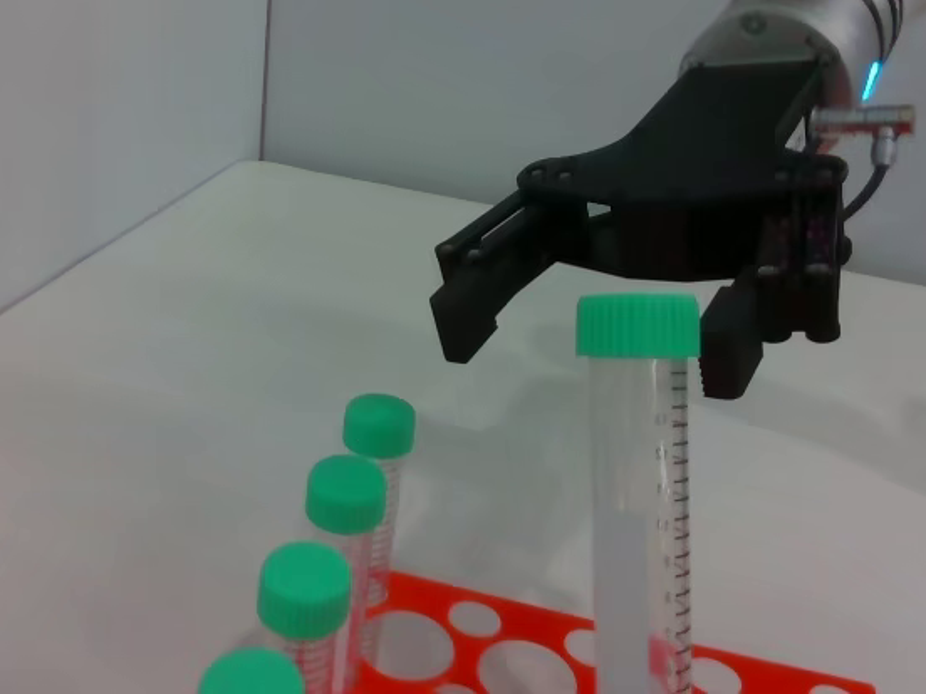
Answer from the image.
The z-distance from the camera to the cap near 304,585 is 8.9 in.
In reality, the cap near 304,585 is 0.8 in wide.
